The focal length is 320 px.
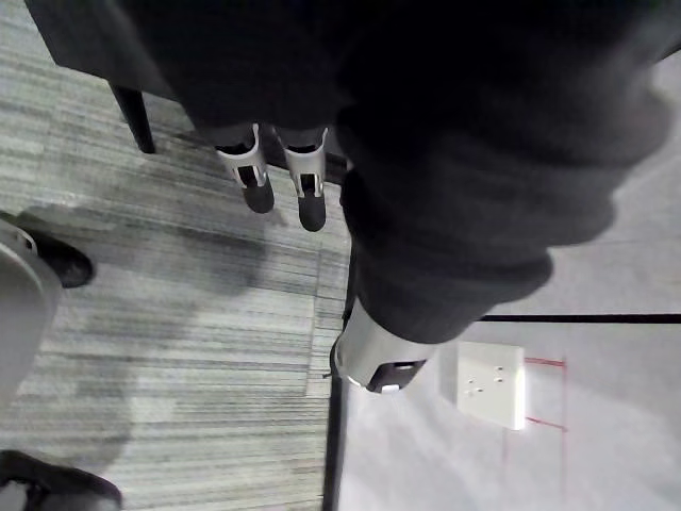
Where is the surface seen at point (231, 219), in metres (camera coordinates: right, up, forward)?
(-0.211, 0.083, 0.570)

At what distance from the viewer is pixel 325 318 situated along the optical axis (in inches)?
24.79

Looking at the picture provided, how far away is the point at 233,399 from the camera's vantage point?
1.786ft

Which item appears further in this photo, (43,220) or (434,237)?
(43,220)

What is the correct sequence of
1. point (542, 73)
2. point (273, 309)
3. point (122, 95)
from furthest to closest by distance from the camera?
point (273, 309)
point (122, 95)
point (542, 73)

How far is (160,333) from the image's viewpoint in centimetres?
50.8

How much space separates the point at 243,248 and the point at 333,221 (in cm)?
19.0

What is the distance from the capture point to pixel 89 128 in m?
0.495

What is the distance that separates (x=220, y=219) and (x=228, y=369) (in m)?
0.258

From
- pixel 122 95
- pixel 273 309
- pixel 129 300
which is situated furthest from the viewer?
pixel 273 309

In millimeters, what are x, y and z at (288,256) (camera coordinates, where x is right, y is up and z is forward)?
(-117, 20, 609)

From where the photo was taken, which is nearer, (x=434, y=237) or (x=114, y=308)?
(x=434, y=237)

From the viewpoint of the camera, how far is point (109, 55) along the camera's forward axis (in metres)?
0.295

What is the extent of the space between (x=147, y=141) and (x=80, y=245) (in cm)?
18.7

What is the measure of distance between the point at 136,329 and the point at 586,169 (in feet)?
1.926

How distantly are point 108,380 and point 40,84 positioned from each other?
1.491ft

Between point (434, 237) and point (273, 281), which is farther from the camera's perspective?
point (273, 281)

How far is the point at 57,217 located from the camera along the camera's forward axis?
46.9 cm

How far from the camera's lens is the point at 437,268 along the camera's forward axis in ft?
0.216

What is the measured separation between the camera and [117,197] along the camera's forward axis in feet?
1.647

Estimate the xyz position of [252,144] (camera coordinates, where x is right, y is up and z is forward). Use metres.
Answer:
(-0.049, 0.062, 0.162)

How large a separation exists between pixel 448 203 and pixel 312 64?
6.9 centimetres

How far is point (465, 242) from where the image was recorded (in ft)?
0.202
